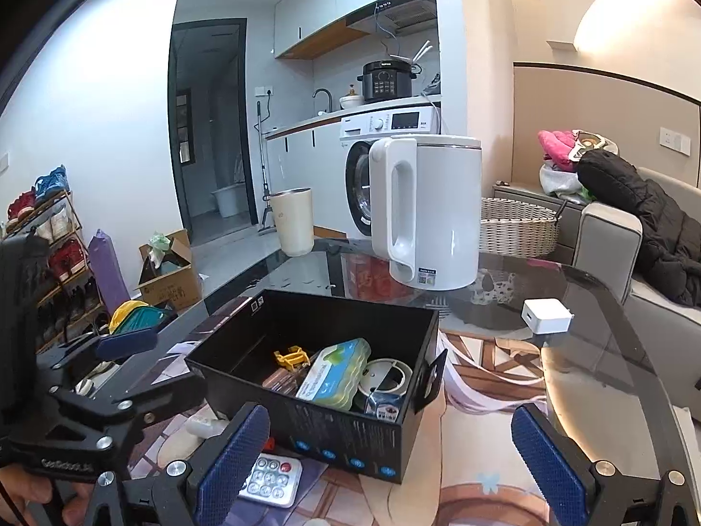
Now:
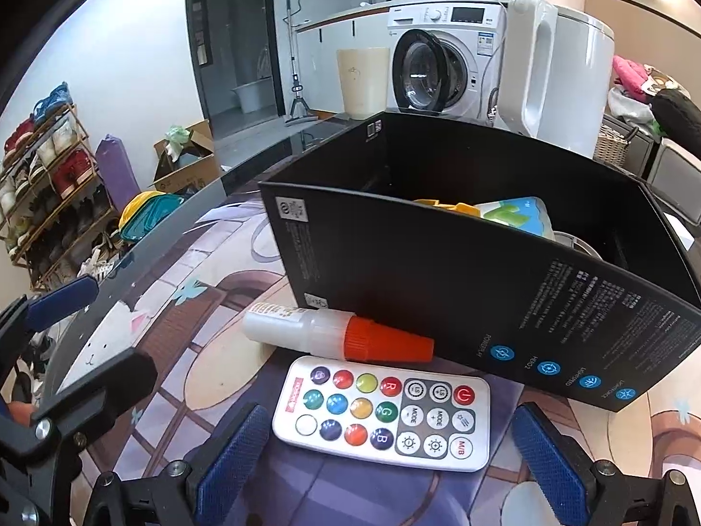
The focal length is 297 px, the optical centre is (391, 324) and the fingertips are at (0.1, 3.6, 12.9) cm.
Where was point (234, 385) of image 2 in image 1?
[182, 456]
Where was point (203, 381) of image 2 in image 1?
[167, 453]
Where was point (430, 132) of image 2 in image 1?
[296, 302]
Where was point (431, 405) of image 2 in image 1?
[267, 471]
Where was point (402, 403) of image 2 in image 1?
[254, 469]
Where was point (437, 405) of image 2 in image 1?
[270, 471]
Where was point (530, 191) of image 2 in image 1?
[360, 334]
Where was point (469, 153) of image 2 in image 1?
[325, 312]
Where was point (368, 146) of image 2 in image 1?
[253, 318]
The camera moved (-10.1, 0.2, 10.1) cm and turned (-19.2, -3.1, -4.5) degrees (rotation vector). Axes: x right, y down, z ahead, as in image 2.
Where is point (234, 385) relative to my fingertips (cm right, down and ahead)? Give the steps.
Same point in image 1: (182, 456)
Lens distortion: too large to triangulate
Depth ≈ 12.3 cm
Right of the camera ≈ -7.4 cm
Down from the camera ≈ 2.9 cm
From the fingertips = (right, down, depth) - fingertips = (-7.4, 2.9, 12.3) - (0.1, 3.6, 12.9) = (-7.5, -0.7, -0.6) cm
Between the fingers? no
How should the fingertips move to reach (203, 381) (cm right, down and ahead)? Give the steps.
Same point in image 1: (167, 453)
Lens distortion: too large to triangulate
Depth ≈ 12.4 cm
Right of the camera ≈ -9.4 cm
Down from the camera ≈ 2.9 cm
From the fingertips = (right, down, depth) - fingertips = (-9.4, 2.9, 12.4) - (0.1, 3.6, 12.9) = (-9.5, -0.7, -0.5) cm
Between the fingers? no
